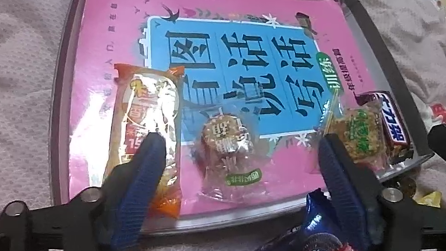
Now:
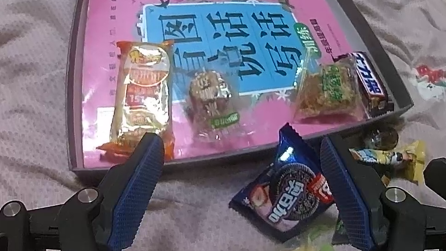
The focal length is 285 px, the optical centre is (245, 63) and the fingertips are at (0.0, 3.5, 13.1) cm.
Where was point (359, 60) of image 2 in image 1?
[384, 102]
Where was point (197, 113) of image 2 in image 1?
[211, 165]
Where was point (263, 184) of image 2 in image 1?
out of view
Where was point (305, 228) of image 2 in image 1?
out of view
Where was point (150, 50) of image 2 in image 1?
[155, 80]
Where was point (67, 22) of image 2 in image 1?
[56, 31]
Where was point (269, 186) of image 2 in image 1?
out of view
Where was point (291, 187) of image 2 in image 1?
out of view
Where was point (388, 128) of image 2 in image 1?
[407, 180]
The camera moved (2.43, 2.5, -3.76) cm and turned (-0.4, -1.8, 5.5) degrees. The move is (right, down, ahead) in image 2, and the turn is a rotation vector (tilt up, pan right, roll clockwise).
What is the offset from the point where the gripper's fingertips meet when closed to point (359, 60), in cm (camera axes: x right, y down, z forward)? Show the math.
Same point in image 1: (384, 102)
Lens distortion: too large to triangulate
Depth by eye: about 28.0 cm
Right of the camera: about 11.9 cm
Down from the camera: about -0.3 cm
From the fingertips = (right, down, depth) - fingertips = (11.9, -0.3, 28.0) - (0.0, 3.5, 13.1) = (11.9, -3.8, 14.9) cm
Is that point where the fingertips would close? no
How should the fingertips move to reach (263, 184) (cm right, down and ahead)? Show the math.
Same point in image 1: out of view, so can't triangulate
Depth by eye: about 17.1 cm
Right of the camera: about 1.2 cm
Down from the camera: about 7.8 cm
From the fingertips = (right, down, depth) - fingertips = (1.2, 7.8, 17.1) - (0.0, 3.5, 13.1) = (1.2, 4.3, 4.0) cm
Is that point where the fingertips would close? no
